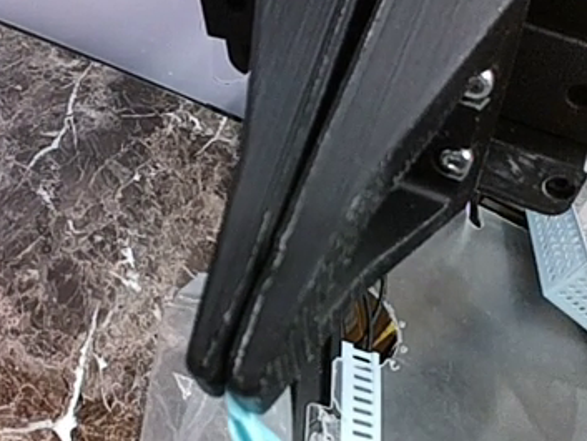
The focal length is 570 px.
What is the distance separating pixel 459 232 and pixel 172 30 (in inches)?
17.38

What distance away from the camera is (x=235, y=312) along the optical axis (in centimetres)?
7.5

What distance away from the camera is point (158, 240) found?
48.2cm

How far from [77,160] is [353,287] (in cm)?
45.9

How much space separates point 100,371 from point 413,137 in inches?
13.86

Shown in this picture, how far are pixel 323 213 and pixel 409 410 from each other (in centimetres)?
44.5

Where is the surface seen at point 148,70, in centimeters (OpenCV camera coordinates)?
(-18.5, -19.2, 70.1)

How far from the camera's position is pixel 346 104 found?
78 mm

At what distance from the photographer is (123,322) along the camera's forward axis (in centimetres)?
41.1

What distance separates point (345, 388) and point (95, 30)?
0.521 meters

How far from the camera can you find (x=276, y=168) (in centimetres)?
7.8

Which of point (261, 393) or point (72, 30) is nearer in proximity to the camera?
point (261, 393)

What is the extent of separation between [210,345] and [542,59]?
0.083 meters

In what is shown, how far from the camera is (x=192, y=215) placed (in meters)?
0.520

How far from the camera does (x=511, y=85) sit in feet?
0.370

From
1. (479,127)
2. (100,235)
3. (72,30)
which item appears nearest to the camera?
(479,127)

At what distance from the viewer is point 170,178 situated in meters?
0.542

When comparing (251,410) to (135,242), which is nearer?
(251,410)

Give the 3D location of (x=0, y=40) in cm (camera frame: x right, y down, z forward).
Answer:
(-32.8, -20.1, 56.1)

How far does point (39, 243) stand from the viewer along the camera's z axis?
419 millimetres

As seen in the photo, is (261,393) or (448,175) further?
(448,175)

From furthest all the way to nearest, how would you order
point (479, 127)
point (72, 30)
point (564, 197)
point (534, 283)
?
point (534, 283), point (72, 30), point (564, 197), point (479, 127)

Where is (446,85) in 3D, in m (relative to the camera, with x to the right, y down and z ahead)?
(0.022, -0.019, 0.077)
